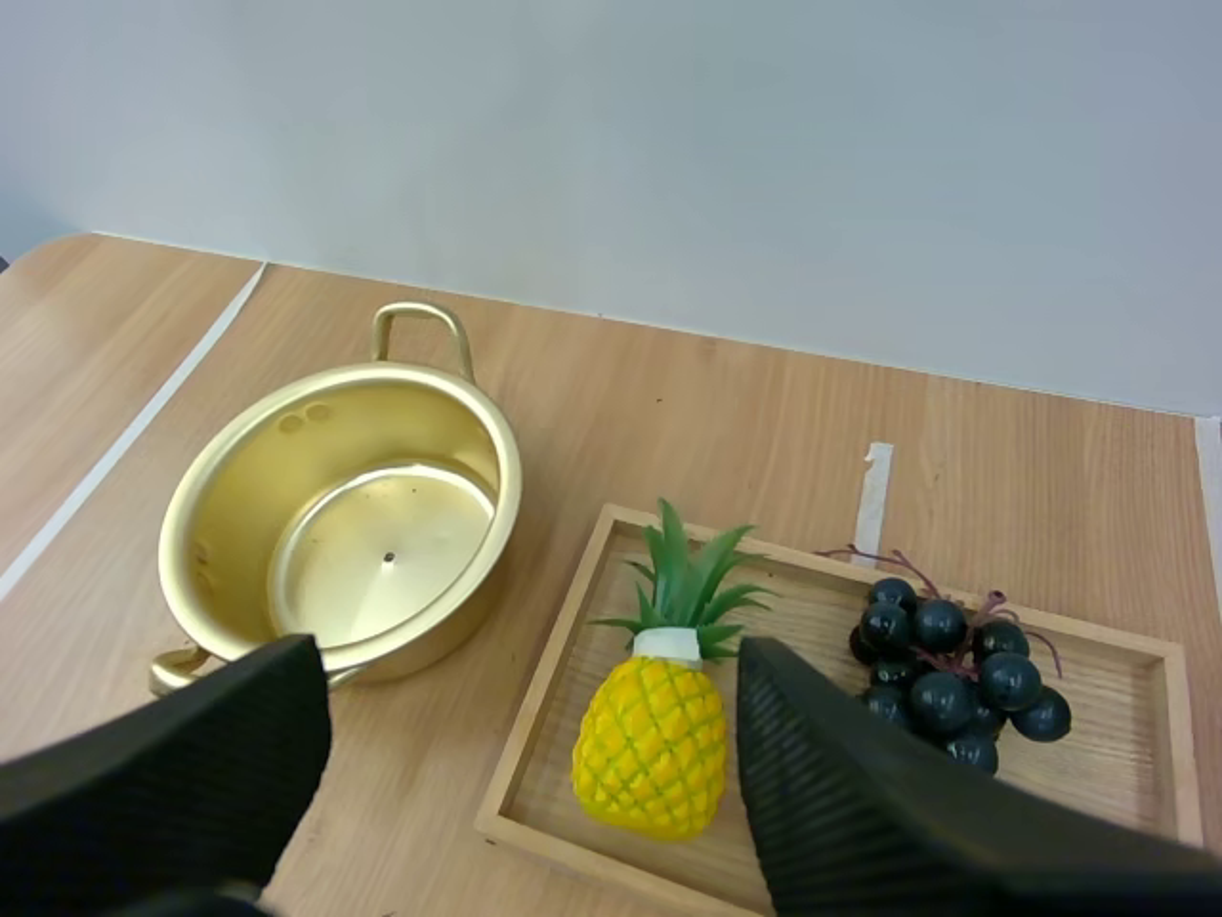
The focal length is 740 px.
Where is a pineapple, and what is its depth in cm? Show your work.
Location: (652, 744)
Opposite edges: (630, 828), (693, 554)
Size in pixels = √((693 − 630)² + (828 − 554)²) = 281 px
Actual size ≈ 11.1 cm
Depth = focal length × actual size / size in pixels = 740 × 11.1 / 281 = 29.2 cm
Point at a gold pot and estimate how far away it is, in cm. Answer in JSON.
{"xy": [346, 516], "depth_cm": 41.1}
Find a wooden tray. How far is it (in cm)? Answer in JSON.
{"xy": [1121, 768], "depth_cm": 29.8}
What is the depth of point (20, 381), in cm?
50.6
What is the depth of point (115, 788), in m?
0.069
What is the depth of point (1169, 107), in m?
0.287
